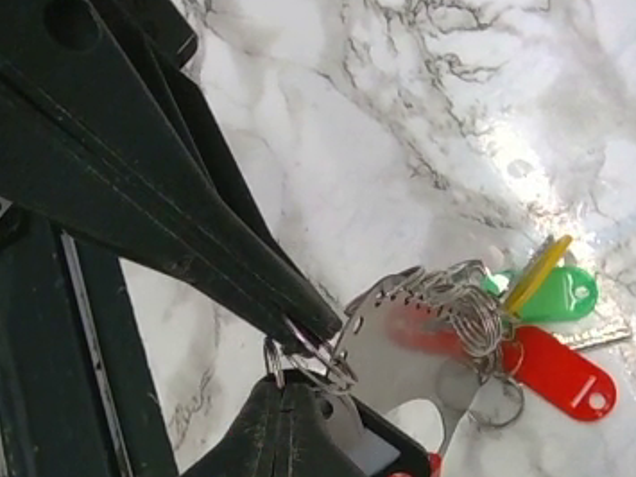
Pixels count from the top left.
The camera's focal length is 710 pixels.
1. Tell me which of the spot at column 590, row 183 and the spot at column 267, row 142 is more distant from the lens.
That would be the spot at column 267, row 142.
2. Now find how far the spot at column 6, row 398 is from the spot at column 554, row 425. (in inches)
Roughly 11.4 inches in a straight line.
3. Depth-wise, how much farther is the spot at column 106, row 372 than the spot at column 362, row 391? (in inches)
Approximately 7.7 inches.
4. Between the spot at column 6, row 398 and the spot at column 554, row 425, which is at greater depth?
I think the spot at column 6, row 398.
